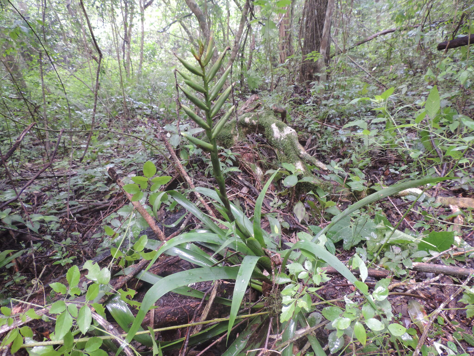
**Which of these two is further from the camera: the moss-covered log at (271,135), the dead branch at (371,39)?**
The dead branch.

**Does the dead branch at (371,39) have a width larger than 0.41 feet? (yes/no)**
No.

